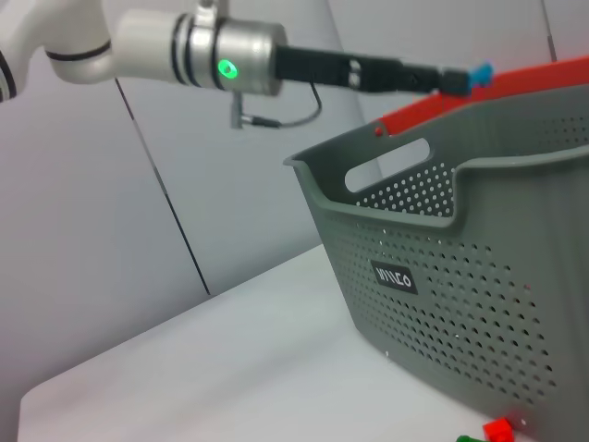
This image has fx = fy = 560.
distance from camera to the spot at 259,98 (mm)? 870
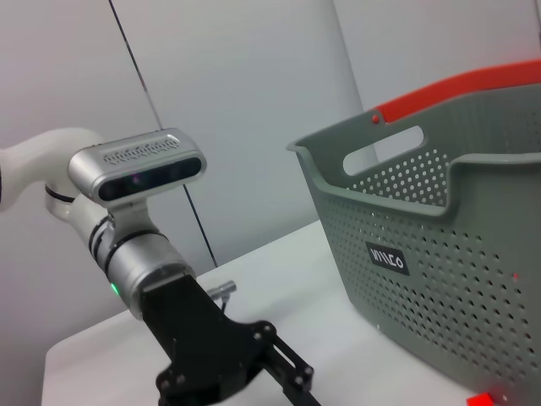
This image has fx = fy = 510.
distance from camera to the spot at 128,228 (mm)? 458
